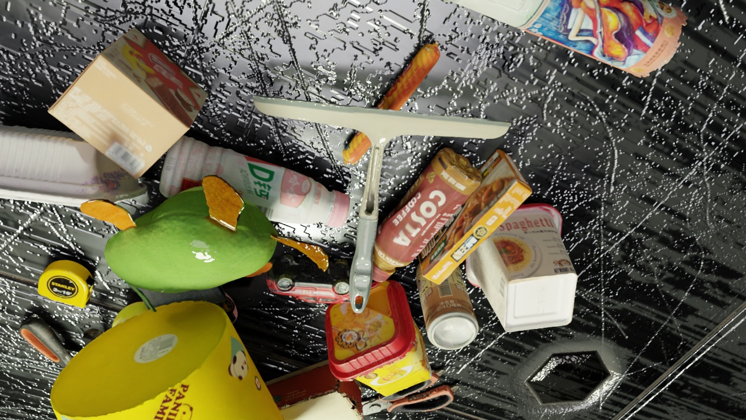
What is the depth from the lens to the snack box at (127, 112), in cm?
50.4
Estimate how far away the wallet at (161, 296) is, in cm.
63.1
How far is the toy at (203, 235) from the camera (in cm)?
52.7
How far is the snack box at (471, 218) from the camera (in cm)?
60.7
